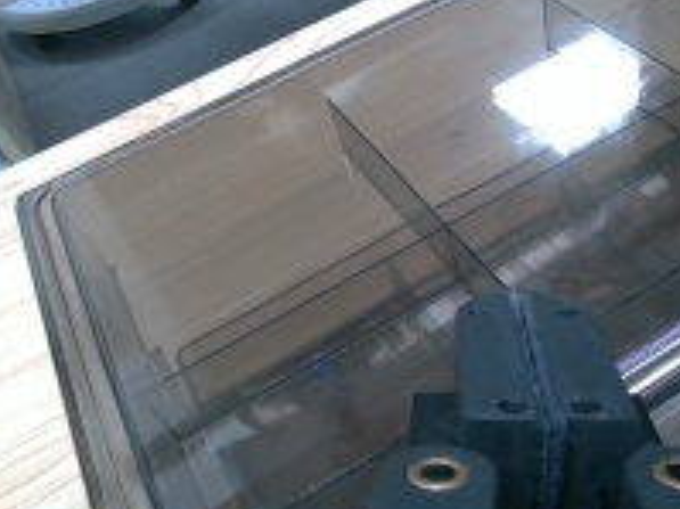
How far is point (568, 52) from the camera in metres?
0.227

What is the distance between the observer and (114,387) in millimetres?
134

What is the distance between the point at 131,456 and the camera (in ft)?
0.381

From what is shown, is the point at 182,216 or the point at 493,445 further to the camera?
the point at 182,216

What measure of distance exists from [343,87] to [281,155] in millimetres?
25

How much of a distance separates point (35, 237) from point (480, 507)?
0.455 feet

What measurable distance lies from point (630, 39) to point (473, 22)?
2.34 inches

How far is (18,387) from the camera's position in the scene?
0.289 metres

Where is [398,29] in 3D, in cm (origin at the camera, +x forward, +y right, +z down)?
(20.4, 1.6, -6.0)

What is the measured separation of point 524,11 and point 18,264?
23.9cm

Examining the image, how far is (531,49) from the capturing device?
0.222 m

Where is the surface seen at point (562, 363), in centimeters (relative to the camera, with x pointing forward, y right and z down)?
(8.6, 2.7, 1.3)

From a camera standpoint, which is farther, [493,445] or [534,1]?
[534,1]

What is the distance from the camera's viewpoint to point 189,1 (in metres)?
1.727

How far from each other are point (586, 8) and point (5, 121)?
1291mm

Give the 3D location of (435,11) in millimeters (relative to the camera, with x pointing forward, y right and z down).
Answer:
(205, 27, -66)

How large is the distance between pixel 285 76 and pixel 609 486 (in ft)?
0.484

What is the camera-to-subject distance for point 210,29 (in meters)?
1.628

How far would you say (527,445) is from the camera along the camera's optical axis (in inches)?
3.02

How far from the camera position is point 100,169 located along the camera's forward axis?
0.620 feet
